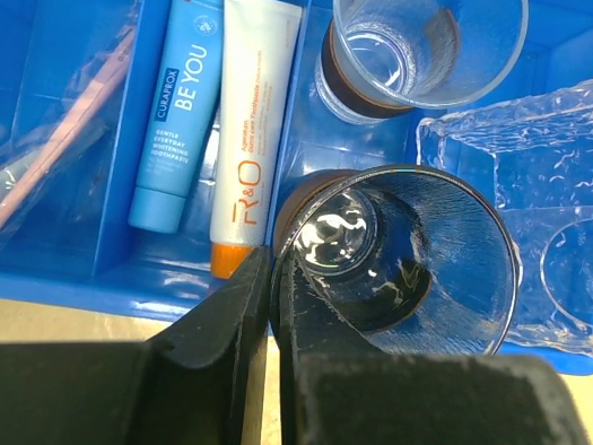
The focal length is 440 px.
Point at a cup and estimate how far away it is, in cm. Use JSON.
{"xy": [427, 28], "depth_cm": 23.5}
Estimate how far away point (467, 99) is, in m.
0.18
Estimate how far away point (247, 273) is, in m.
0.12
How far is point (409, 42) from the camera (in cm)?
25.8
